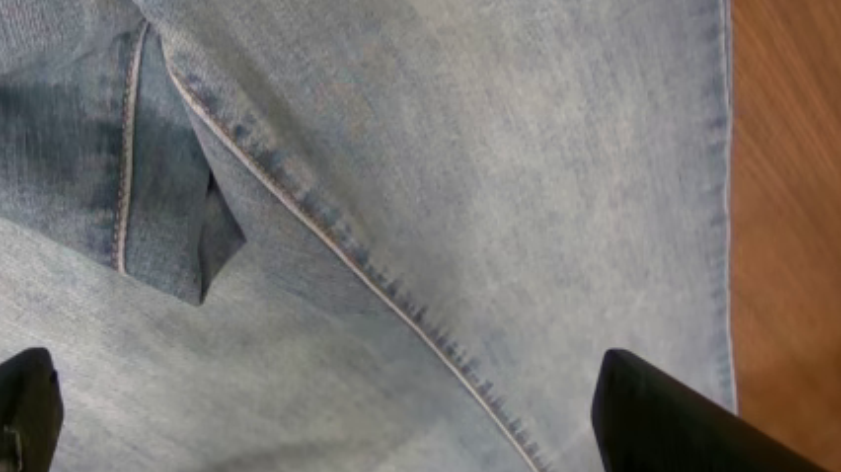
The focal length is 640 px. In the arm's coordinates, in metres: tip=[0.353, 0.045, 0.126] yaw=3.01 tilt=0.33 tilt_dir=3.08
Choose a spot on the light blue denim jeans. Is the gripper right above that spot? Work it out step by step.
Light blue denim jeans: pixel (216, 91)
Going straight down, the gripper lands at: (196, 92)
Offset right in the image ≈ 0.006 m
Offset up in the image ≈ -0.001 m
Image right, in the arm's axes = (cos(yaw), sin(yaw)) = (cos(3.01), sin(3.01)) = (-0.991, 0.131)
Image up, in the arm's axes = (-sin(yaw), cos(yaw)) = (-0.131, -0.991)
Move = offset right * image right + offset up * image up = 0.006 * (-0.991, 0.131) + (-0.001) * (-0.131, -0.991) = (-0.006, 0.002) m
Target = tip + move = (0.353, 0.045) + (-0.006, 0.002) = (0.347, 0.047) m
Distance to move = sqrt((-0.006)^2 + 0.002^2) = 0.006 m
Lined up (within 0.02 m)? 0.006 < 0.02, so yes
